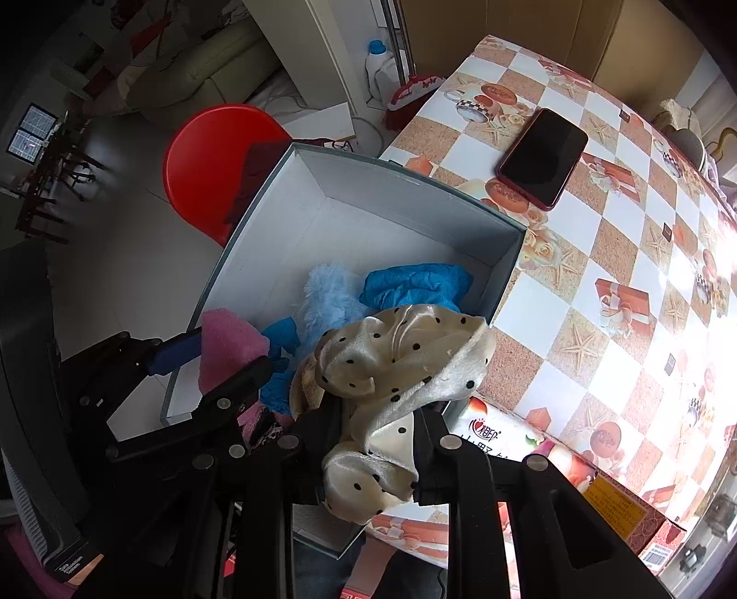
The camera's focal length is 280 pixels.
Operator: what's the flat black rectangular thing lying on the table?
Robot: it's a smartphone.
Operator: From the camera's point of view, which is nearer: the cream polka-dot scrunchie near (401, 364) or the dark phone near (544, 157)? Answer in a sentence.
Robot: The cream polka-dot scrunchie is closer to the camera.
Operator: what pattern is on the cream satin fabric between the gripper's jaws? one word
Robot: dots
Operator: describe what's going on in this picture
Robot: a gripper is holding a shiny piece of fabric over an open box with soft colorful items in it, beside a table with a phone on it.
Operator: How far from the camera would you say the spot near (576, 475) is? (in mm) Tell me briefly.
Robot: 165 mm from the camera.
